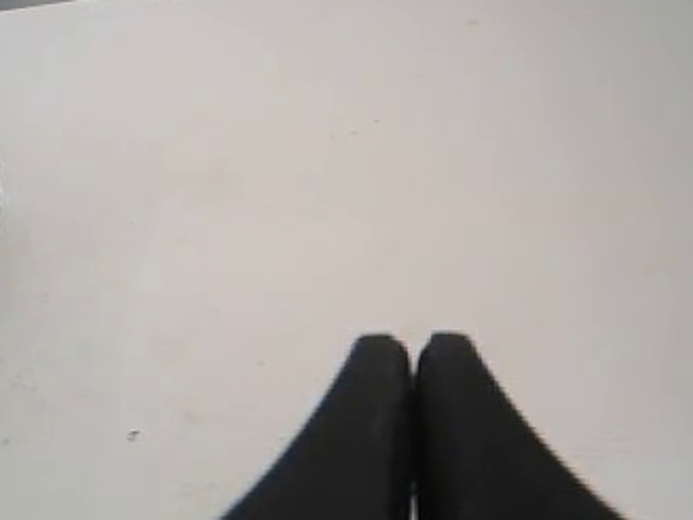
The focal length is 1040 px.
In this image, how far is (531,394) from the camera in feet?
1.162

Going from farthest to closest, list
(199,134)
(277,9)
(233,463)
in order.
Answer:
(277,9) > (199,134) > (233,463)

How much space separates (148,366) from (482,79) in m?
0.225

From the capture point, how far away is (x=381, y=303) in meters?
0.400

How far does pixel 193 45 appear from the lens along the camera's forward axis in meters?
0.590

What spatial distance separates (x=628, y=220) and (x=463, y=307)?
0.262ft

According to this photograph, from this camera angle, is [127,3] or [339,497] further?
[127,3]

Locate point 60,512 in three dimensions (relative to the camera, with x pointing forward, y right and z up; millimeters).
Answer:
(350, -92, -81)

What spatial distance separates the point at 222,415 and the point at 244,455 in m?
0.021

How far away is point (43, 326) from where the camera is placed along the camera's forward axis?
422 mm

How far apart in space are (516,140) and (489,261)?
0.273 ft

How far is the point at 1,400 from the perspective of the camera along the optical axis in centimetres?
39.4

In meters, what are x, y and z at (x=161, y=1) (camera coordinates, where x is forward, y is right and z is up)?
(0.642, -0.114, 0.160)

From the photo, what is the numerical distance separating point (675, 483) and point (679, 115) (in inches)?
7.99

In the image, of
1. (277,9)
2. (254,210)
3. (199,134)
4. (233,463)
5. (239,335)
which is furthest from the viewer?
(277,9)

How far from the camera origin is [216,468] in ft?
1.158

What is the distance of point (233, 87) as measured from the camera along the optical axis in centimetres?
54.4

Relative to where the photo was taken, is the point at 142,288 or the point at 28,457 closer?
the point at 28,457

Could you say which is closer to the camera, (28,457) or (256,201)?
(28,457)

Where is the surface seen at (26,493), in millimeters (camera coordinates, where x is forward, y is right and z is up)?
(359, -105, -76)

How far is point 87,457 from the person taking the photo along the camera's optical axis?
14.42 inches

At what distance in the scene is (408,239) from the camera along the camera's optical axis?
427mm

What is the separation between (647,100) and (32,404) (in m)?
0.296
